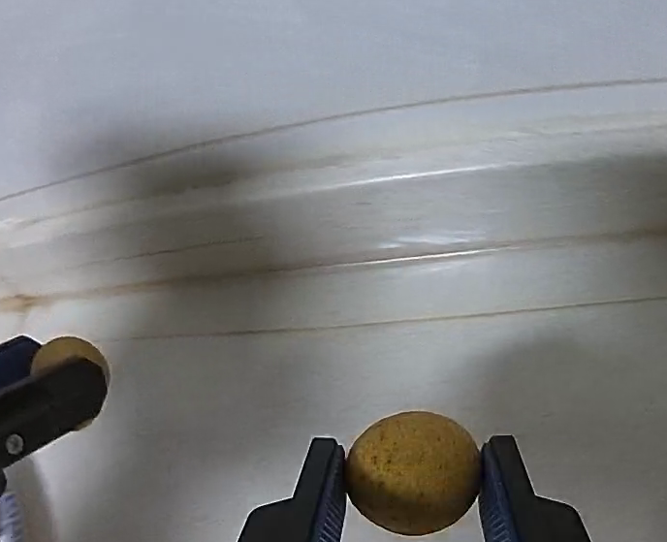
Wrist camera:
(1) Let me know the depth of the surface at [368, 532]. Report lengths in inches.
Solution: The camera is 6.6 in from the surface at [368, 532].
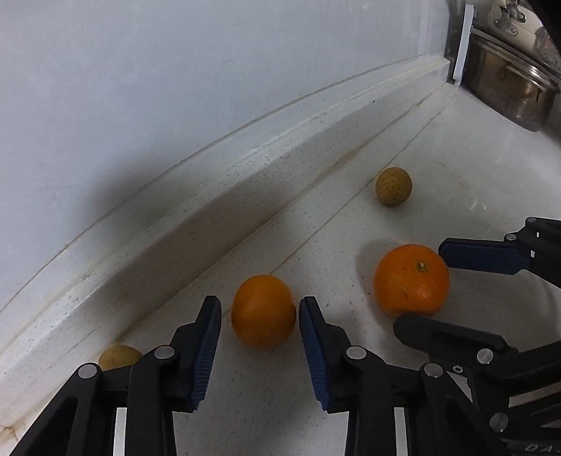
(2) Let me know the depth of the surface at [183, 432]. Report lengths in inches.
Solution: The camera is 3.7 in from the surface at [183, 432].
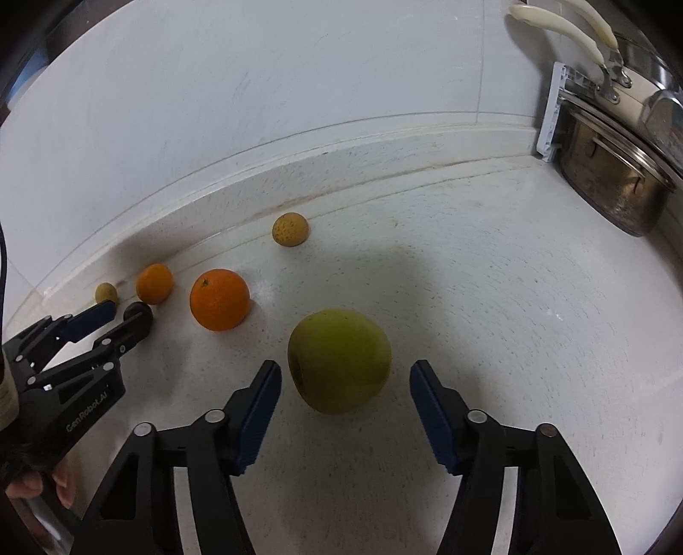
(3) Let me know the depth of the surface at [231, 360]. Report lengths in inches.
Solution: The camera is 5.9 in from the surface at [231, 360].
